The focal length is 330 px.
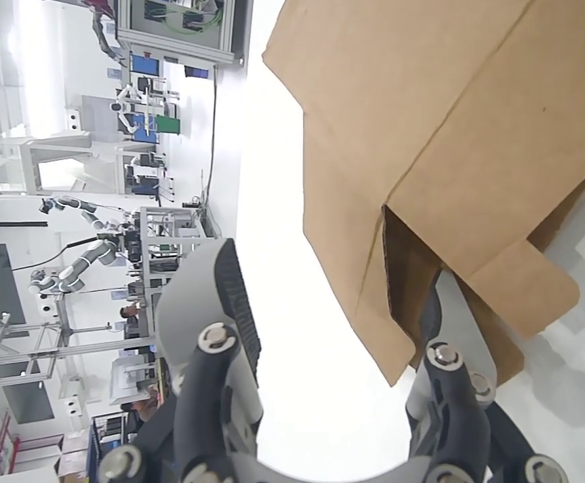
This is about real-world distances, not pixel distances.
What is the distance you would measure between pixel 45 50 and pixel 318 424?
9814 mm

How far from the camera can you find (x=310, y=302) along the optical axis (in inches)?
10.77

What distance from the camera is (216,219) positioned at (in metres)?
3.925

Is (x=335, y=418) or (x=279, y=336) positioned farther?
(x=279, y=336)

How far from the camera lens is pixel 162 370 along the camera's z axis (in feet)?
12.507

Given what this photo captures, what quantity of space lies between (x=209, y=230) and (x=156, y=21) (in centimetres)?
230.4

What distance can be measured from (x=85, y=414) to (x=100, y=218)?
14.770 ft

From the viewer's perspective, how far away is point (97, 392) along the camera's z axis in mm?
6430

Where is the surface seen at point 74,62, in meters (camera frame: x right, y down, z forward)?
(-4.755, -3.914, 7.639)

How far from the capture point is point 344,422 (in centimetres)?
22.8

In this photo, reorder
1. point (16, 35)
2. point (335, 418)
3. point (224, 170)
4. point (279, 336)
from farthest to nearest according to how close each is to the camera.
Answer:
point (16, 35) → point (224, 170) → point (279, 336) → point (335, 418)

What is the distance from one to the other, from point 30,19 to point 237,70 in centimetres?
702.2

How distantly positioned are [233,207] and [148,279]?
1.282 metres

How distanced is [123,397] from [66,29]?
25.447ft

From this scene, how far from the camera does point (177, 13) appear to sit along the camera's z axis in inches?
101.96

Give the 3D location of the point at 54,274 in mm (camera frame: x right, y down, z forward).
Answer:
(-2349, 325, 3345)

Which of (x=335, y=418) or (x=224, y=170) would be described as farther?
(x=224, y=170)

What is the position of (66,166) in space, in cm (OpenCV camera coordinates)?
(-642.3, -212.3, 988.9)

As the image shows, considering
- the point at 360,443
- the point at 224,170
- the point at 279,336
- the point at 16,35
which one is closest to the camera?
the point at 360,443

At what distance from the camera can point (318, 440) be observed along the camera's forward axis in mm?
268

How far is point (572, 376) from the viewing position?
0.299 feet

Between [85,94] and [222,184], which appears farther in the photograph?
[85,94]

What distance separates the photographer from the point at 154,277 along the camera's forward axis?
379.2 cm
